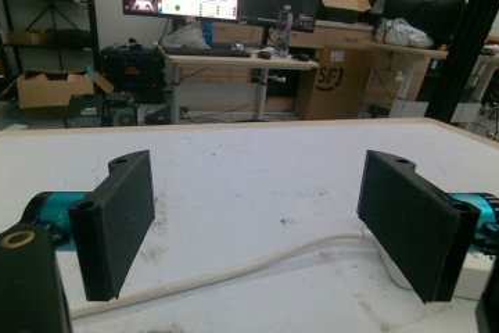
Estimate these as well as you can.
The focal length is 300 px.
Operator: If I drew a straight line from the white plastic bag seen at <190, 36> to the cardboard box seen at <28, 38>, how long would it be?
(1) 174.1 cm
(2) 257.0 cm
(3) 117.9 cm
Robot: (1) 174.1 cm
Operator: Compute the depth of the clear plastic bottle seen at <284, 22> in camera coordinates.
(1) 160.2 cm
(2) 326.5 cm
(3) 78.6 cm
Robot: (1) 160.2 cm
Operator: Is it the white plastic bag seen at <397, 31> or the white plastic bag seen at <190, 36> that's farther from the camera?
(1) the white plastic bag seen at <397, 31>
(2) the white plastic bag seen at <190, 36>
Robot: (1) the white plastic bag seen at <397, 31>
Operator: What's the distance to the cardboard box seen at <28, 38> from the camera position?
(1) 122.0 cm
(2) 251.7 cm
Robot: (2) 251.7 cm
